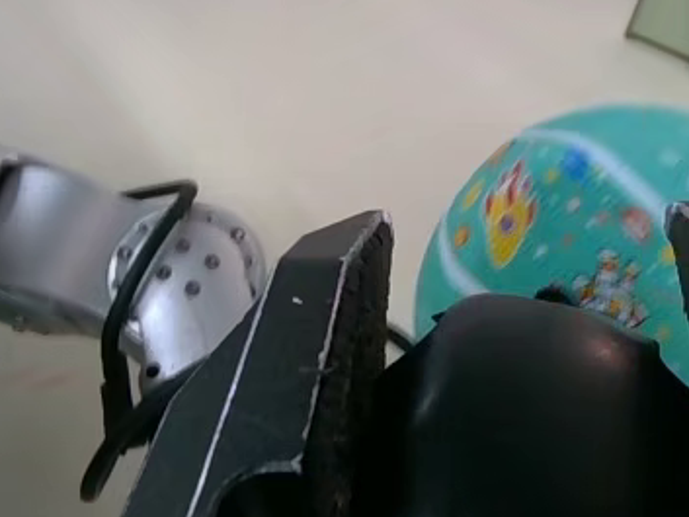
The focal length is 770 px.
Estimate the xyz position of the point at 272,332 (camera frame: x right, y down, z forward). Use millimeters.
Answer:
(-6, 6, 69)

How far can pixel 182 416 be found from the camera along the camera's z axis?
65 mm

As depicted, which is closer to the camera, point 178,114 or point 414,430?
point 414,430

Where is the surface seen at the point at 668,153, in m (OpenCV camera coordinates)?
(0.110, -0.035, 0.246)

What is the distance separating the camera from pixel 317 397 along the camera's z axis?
0.063 meters

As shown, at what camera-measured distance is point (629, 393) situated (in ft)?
0.243

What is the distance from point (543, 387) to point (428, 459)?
1.3cm

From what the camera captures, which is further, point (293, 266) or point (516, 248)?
point (516, 248)

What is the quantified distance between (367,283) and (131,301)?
22.3cm

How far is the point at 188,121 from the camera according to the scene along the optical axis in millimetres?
515

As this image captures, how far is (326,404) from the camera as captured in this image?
65mm

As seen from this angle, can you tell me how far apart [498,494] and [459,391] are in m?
0.010

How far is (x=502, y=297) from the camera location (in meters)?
0.085

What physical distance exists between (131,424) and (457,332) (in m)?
0.210

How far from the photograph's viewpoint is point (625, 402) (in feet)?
0.239

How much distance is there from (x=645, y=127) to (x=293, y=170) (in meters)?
0.255

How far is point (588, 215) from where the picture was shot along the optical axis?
0.243 m

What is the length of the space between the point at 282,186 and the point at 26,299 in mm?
194

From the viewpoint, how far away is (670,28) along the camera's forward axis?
552 mm

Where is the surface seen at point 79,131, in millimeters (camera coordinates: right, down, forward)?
(-168, -82, 510)

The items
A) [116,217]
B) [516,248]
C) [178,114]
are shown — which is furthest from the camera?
[178,114]

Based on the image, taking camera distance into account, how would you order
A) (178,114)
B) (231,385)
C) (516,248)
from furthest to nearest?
(178,114) > (516,248) > (231,385)
